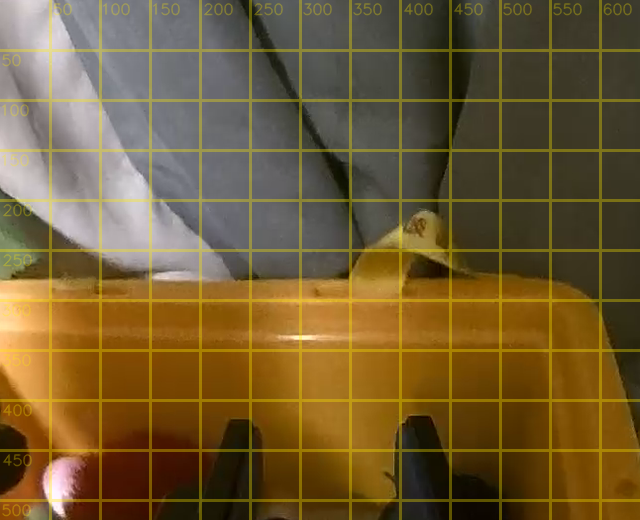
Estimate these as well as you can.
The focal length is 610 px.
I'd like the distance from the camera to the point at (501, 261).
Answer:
I'd estimate 9 inches.
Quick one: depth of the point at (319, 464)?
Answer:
11 inches, roughly.
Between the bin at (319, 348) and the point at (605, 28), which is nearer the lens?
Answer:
The point at (605, 28) sits closer.
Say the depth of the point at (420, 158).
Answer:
The point at (420, 158) sits about 10 inches away.
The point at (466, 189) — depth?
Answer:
The point at (466, 189) sits about 9 inches away.
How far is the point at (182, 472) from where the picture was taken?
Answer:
Approximately 10 inches.
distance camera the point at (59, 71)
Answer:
Close to 13 inches.
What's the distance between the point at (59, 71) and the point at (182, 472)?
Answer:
About 9 inches, straight-line.
